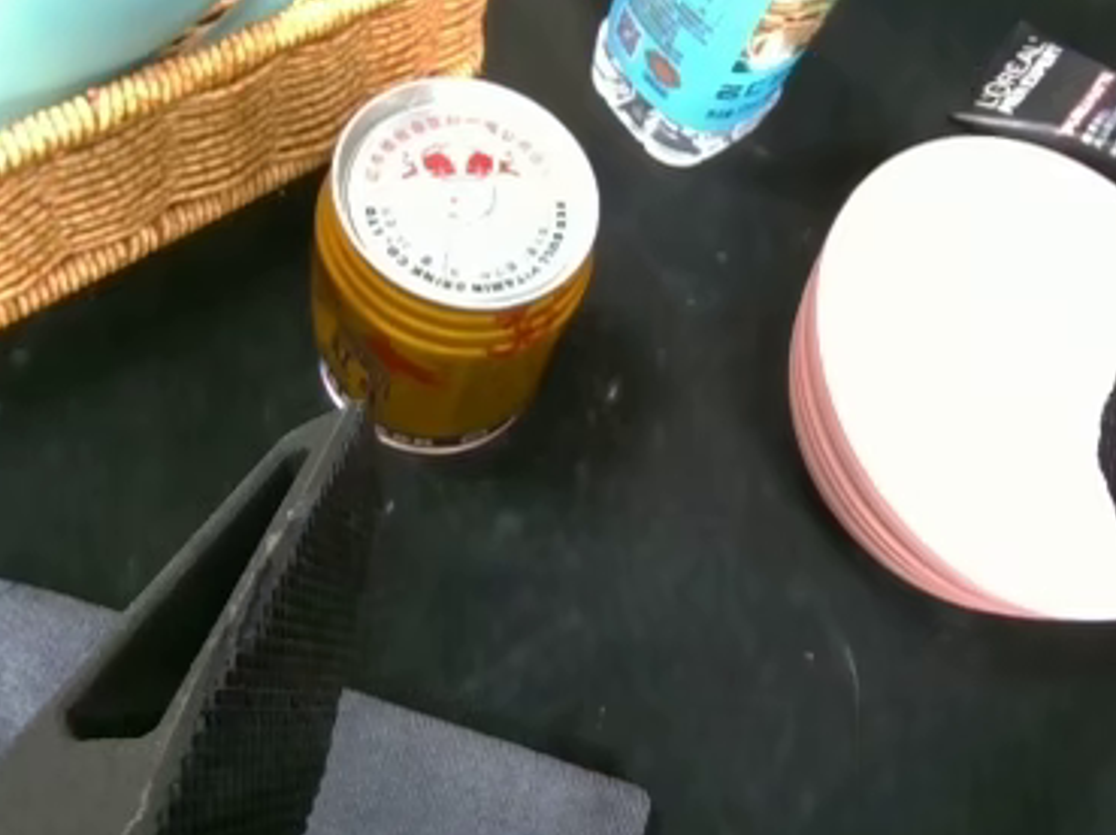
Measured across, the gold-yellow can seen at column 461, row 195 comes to 62 mm.
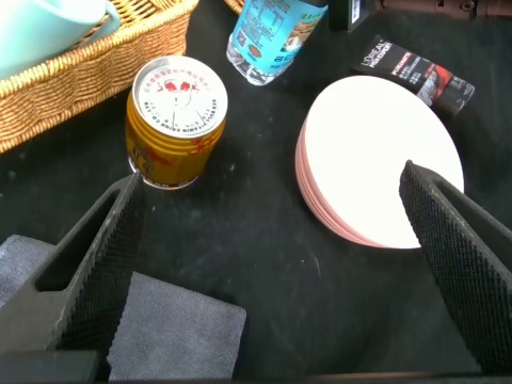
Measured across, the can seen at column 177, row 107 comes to 61 mm.
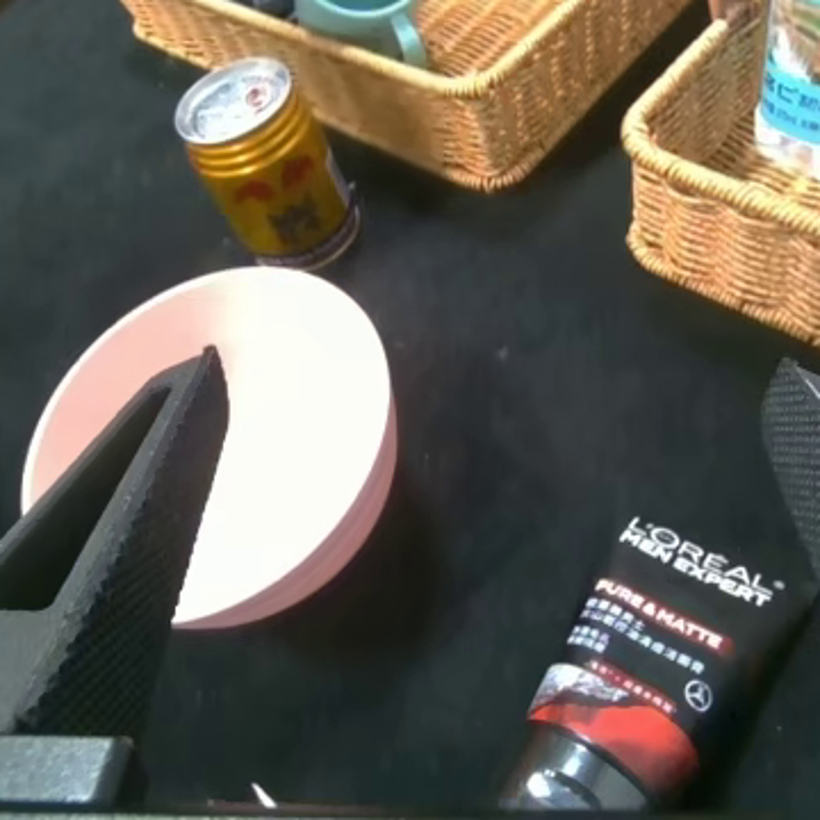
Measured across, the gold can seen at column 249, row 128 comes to 62 mm.
